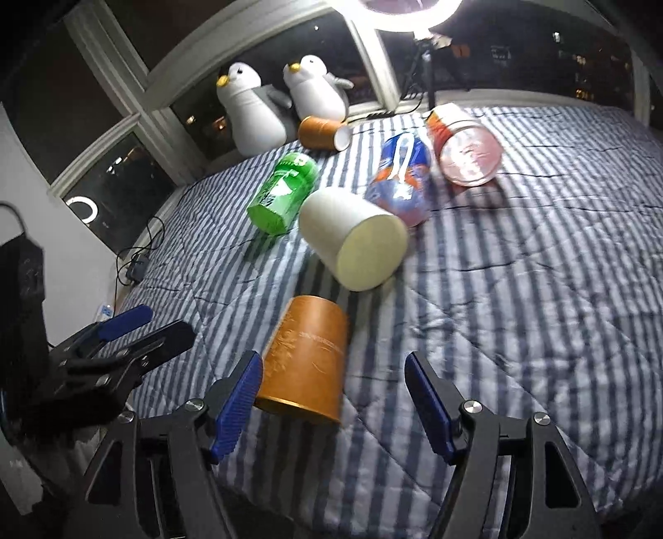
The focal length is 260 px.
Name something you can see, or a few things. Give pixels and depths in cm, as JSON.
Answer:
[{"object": "red-lidded jar", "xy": [465, 145], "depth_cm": 22.3}, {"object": "blue bottle", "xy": [400, 182], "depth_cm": 21.8}, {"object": "orange cup", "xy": [305, 360], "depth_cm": 15.6}, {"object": "striped bedding", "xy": [517, 290], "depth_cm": 17.7}]

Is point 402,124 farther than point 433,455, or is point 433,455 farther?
point 402,124

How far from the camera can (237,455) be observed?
7.34 inches

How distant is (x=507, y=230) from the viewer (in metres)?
0.212

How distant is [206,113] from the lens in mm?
620

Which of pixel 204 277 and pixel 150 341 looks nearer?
pixel 150 341

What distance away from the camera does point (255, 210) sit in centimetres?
31.3

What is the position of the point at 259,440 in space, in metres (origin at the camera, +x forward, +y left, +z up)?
(0.190, 0.064, -0.134)

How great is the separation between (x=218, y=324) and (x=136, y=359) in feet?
0.667

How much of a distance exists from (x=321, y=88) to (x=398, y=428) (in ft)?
2.055

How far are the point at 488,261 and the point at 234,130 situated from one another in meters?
0.661

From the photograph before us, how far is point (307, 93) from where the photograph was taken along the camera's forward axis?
0.459 metres

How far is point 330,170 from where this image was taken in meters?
0.397

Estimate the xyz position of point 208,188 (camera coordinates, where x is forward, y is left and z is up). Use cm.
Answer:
(60.7, 34.3, 27.3)

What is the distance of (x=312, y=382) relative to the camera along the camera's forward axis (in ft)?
0.487

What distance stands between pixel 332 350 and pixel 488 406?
4.74 inches

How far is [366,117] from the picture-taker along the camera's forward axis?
526mm

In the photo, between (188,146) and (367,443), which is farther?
(188,146)
